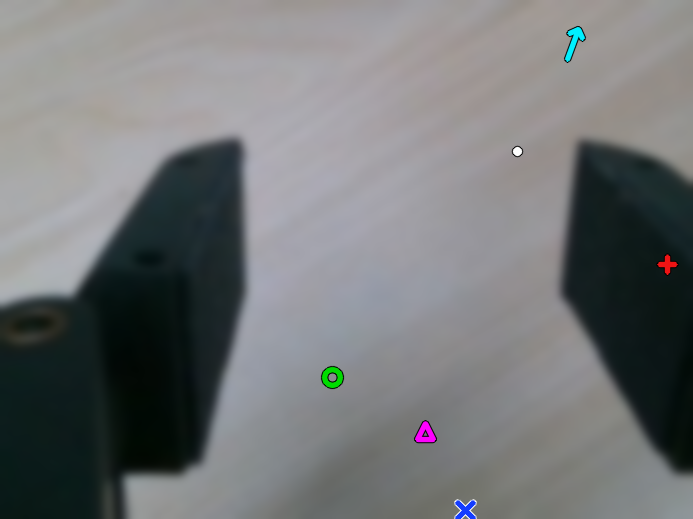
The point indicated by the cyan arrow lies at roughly seven inches from the camera.
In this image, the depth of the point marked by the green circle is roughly six inches.
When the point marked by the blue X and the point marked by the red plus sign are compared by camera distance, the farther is the point marked by the blue X.
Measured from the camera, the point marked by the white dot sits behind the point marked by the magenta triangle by one inch.
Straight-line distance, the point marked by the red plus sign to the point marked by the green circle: three inches.
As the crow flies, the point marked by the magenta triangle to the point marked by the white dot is three inches.
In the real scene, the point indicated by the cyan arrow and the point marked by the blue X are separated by five inches, point to point.
